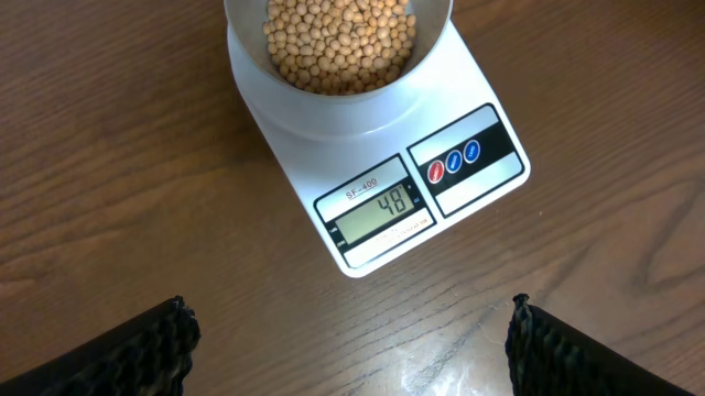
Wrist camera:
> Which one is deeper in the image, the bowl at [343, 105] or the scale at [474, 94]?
scale
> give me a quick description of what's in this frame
A white SF-400 digital scale reading 48 sits on a dark wood-grain table with a pale bowl of round tan beans on it, and two black gripper fingers show at the bottom corners.
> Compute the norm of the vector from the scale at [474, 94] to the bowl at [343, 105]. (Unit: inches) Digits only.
3.8
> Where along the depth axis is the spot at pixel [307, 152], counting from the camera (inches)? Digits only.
9.4
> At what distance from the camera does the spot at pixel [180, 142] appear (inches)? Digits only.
10.3
